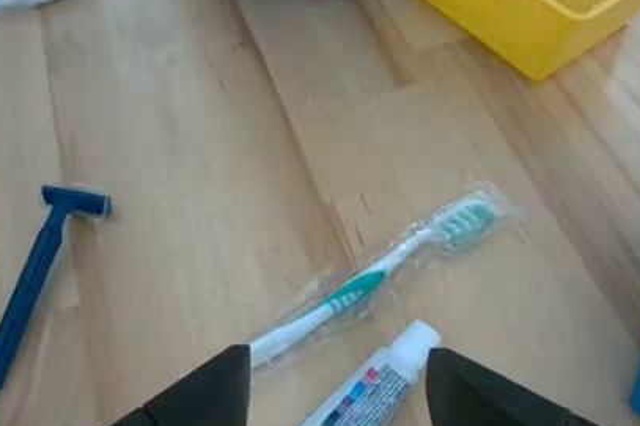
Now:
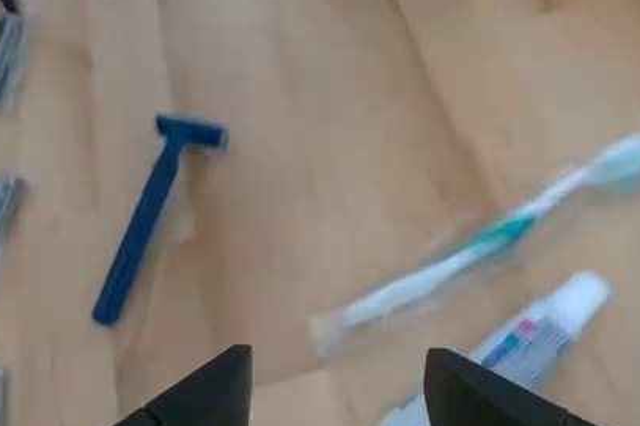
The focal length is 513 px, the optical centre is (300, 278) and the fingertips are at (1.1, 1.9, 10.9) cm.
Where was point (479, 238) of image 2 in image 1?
[338, 292]
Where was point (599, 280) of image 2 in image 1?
[432, 328]
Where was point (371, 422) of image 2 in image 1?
out of view
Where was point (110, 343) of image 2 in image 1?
out of view
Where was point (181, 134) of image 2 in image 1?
[66, 203]
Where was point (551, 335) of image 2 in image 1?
[392, 381]
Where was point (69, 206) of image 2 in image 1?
out of view
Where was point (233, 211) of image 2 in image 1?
[116, 276]
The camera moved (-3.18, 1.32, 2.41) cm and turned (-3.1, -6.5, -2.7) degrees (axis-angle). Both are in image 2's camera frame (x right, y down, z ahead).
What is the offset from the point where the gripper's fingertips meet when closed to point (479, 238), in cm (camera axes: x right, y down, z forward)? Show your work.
Same point in image 1: (338, 292)
Lens distortion: small
Without the rotation = (338, 292) rotated by (3.1, 6.5, 2.7) degrees = (397, 267)
Shift in x = 397 - 479 = -82 px
Pixels from centre = 397 - 300 = 97 px
Depth = (focal length * move right - pixels from centre * move ahead) / shift = (513 * (-3.18) - 97 * 2.41) / (-82) = (-1631.34 - 233.77) / (-82) = -1865.11 / (-82) = 22.7 cm
Right of the camera = (x - centre x) * depth / focal length = (479 - 300) * 22.7 / 513 = 7.9 cm
Down from the camera = (y - centre y) * depth / focal length = (238 - 278) * 22.7 / 513 = -1.8 cm
From the fingertips = (right, down, depth) - fingertips = (7.9, -1.8, 22.7) - (1.1, 1.9, 10.9) = (6.8, -3.7, 11.8) cm
Between the fingers? no
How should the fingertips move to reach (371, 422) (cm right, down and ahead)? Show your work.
Same point in image 1: out of view, so can't triangulate
Estimated depth: about 20.6 cm
Right of the camera = (x - centre x) * depth / focal length = (371 - 300) * 20.6 / 513 = 2.9 cm
Down from the camera = (y - centre y) * depth / focal length = (422 - 278) * 20.6 / 513 = 5.8 cm
From the fingertips = (right, down, depth) - fingertips = (2.9, 5.8, 20.6) - (1.1, 1.9, 10.9) = (1.8, 3.9, 9.7) cm
Between the fingers? no
